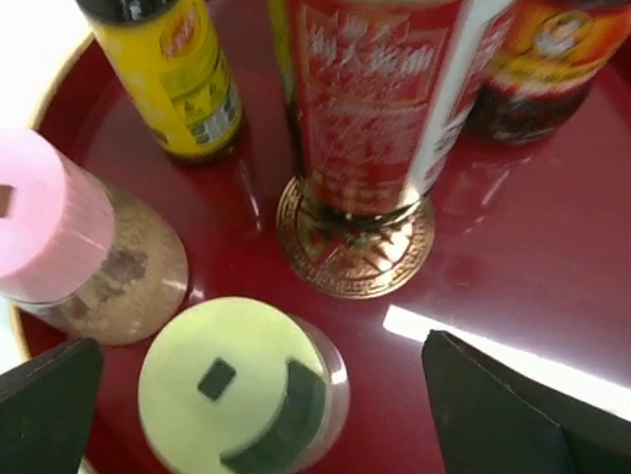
Query: Which is closer: the spot at 528,39, the spot at 483,323?
Result: spot at 528,39
Query: How much more distant from the viewpoint is the spot at 125,439 than the spot at 559,468, in centimeters? Leave out the unit.
Result: 15.5
Query: I'd like the distance from the camera to the spot at 462,358. Use centimeters. Leave out the unit.
Result: 12.1
Query: Estimate how far the spot at 312,19 lies from the spot at 559,468 in the physical scene. Use centimeters. Leave out the unit.
Result: 9.7
Query: Is the spot at 312,19 less than 6 centimeters out from the lens? Reply YES or NO.
Result: NO
